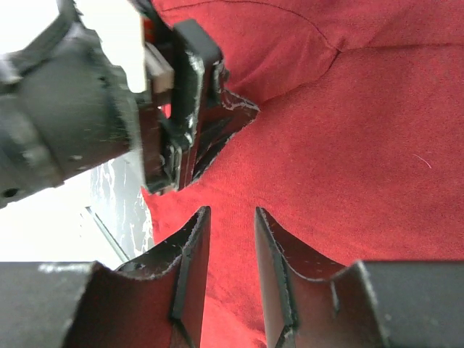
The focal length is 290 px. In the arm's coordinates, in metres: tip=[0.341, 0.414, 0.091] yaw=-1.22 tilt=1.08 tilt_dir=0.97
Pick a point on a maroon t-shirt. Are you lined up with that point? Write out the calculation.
Maroon t-shirt: at (350, 154)
Where the gripper would land if lowered vertically: (310, 199)
Offset right in the picture ~ 0.029 m
Offset up in the picture ~ 0.032 m
Picture right, in the arm's axes = (cos(yaw), sin(yaw)) = (cos(-1.22), sin(-1.22)) = (0.344, -0.939)
Picture up, in the arm's axes = (-sin(yaw), cos(yaw)) = (0.939, 0.344)
Move = offset right * picture right + offset up * picture up = 0.029 * (0.344, -0.939) + 0.032 * (0.939, 0.344) = (0.040, -0.016) m
Target = tip + move = (0.341, 0.414) + (0.040, -0.016) = (0.381, 0.398) m
Length of the move = sqrt(0.040**2 + (-0.016)**2) = 0.043 m
Lined up (within 0.02 m)? 0.043 >= 0.02, so no
